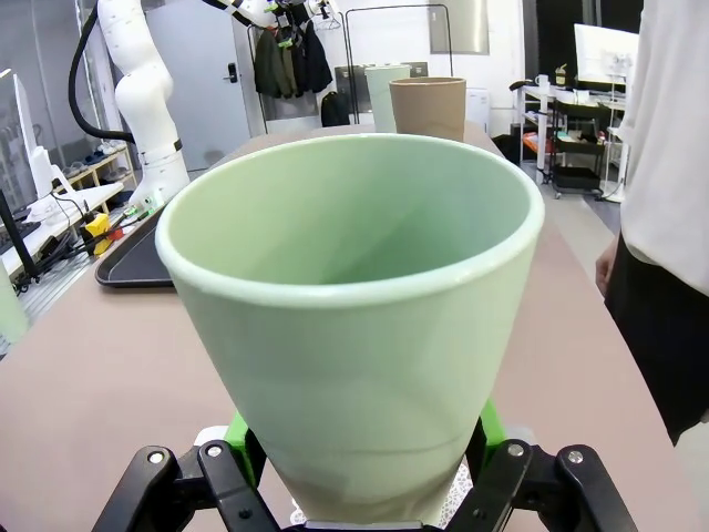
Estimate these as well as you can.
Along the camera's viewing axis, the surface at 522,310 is 30.4 centimeters out.
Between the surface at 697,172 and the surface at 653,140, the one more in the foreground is the surface at 697,172.
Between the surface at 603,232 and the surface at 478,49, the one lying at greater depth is the surface at 478,49.
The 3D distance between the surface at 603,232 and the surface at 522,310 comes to 238.0 centimeters.
